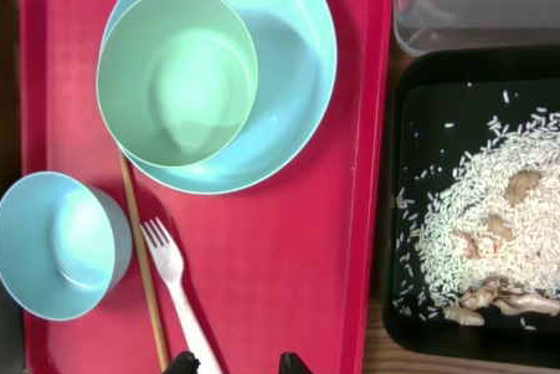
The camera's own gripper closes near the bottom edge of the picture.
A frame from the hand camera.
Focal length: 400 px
Question: How far is it, along the gripper's heading, from the fingertips to the white fork located at 181,298?
(a) 20.5cm
(b) 44.0cm
(c) 94.6cm
Answer: (a)

Question: How far is it, along the gripper's heading, from the fingertips to the mint bowl located at 175,81?
(a) 50.1cm
(b) 26.5cm
(c) 178.9cm
(d) 94.7cm
Answer: (b)

Question: How far is it, along the gripper's heading, from the fingertips to the round pale plate located at 303,86?
(a) 23.4cm
(b) 6.1cm
(c) 11.9cm
(d) 3.1cm
Answer: (a)

Question: How far is it, along the gripper's heading, from the fingertips to the chopstick located at 142,260?
(a) 22.6cm
(b) 36.3cm
Answer: (a)

Question: Up-down offset from the TCP line to the round pale plate located at 303,86, per the wrist camera?
(a) down 4.0cm
(b) up 4.0cm
Answer: (b)

